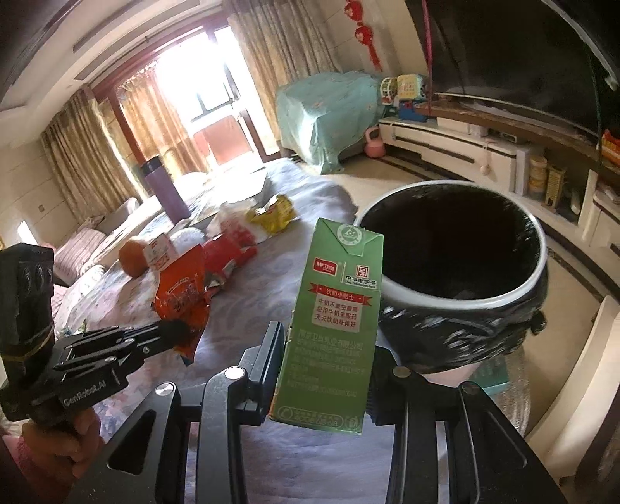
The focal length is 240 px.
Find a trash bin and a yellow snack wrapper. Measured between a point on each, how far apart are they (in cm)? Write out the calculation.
Trash bin: at (464, 291), depth ≈ 26.5 cm
Yellow snack wrapper: at (276, 214), depth ≈ 31.4 cm
Offset in the image plane ≈ 26.5 cm
Depth offset = 31.4 - 26.5 = 4.9 cm
Total distance = √(offset in the image plane² + depth offset²) = √(26.5² + 4.9²) = 26.9 cm
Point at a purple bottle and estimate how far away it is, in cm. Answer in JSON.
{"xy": [155, 175], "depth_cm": 46.8}
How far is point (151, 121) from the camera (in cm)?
246.0
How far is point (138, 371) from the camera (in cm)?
21.9
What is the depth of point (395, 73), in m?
1.35
